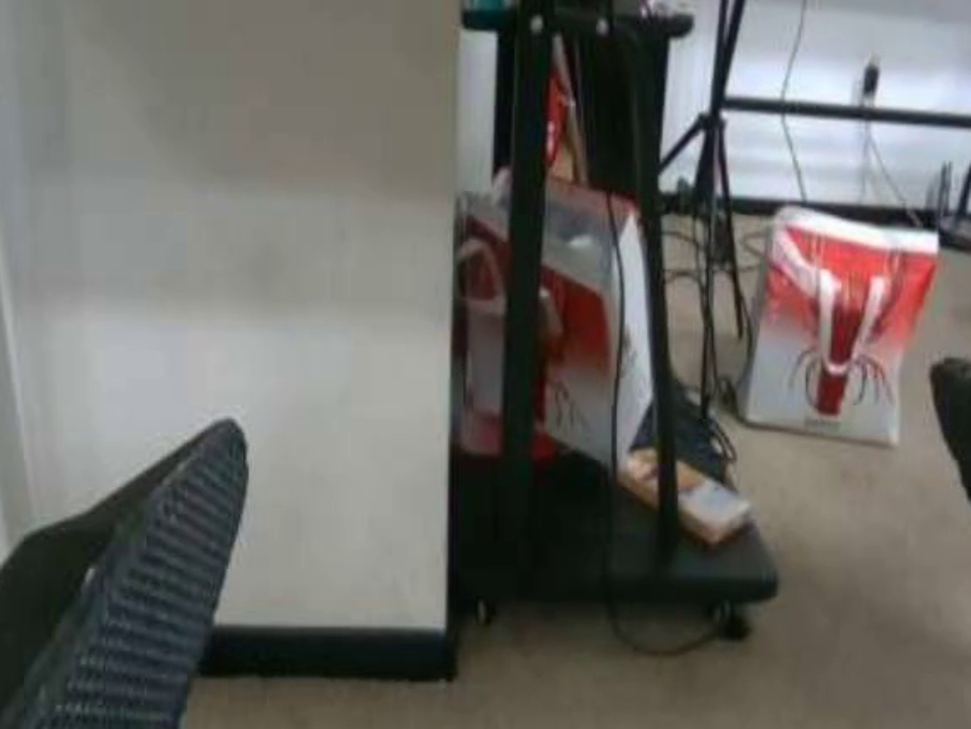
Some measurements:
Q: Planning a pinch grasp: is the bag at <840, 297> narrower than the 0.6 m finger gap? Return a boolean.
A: true
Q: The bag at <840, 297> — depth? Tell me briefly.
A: Depth: 1.45 m.
